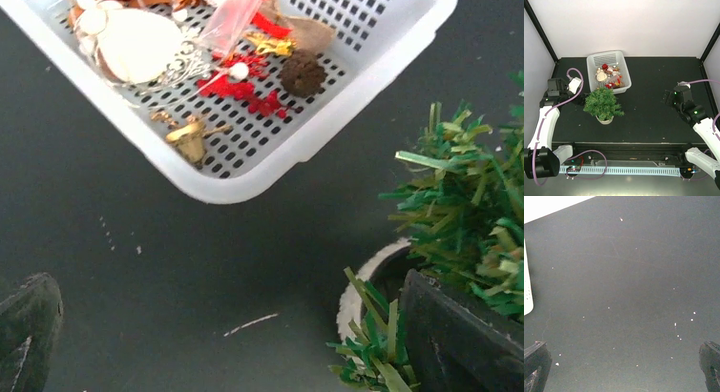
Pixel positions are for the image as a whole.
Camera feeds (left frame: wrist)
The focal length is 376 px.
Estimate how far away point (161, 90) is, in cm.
34.7
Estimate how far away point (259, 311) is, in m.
0.277
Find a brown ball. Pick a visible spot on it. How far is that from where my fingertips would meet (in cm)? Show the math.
Where the fingertips would meet: at (232, 295), depth ≈ 9.6 cm
Brown ball: at (303, 74), depth ≈ 32.3 cm
Forward = object depth − fingertip depth = 32.3 − 9.6 = 22.7 cm
Right of the fingertips ≈ 6.2 cm
Down from the fingertips ≈ -11.2 cm
Total distance = √(forward² + right² + down²) = √(22.7² + 6.2² + (-11.2)²) = 26.1 cm
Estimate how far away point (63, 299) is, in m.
0.276
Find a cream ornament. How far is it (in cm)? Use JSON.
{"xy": [139, 44], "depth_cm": 33.7}
